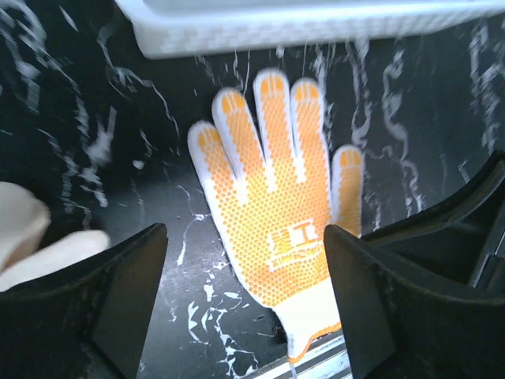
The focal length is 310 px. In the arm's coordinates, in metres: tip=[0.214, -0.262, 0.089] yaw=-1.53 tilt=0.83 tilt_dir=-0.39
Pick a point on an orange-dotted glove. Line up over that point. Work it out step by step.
Orange-dotted glove: pixel (272, 201)
Going straight down, the gripper lands at: (197, 203)
Offset right in the picture ≈ 0.058 m
Offset up in the picture ≈ -0.001 m
Picture right, in the arm's axes = (cos(yaw), sin(yaw)) = (cos(-1.53), sin(-1.53)) = (0.041, -0.999)
Picture up, in the arm's axes = (-sin(yaw), cos(yaw)) = (0.999, 0.041)
Move = offset right * picture right + offset up * picture up = 0.058 * (0.041, -0.999) + (-0.001) * (0.999, 0.041) = (0.001, -0.058) m
New position = tip + move = (0.214, -0.262) + (0.001, -0.058) = (0.215, -0.320) m
Distance to move = sqrt(0.001^2 + (-0.058)^2) = 0.058 m
Already lined up (within 0.02 m)? 0.058 >= 0.02, so no
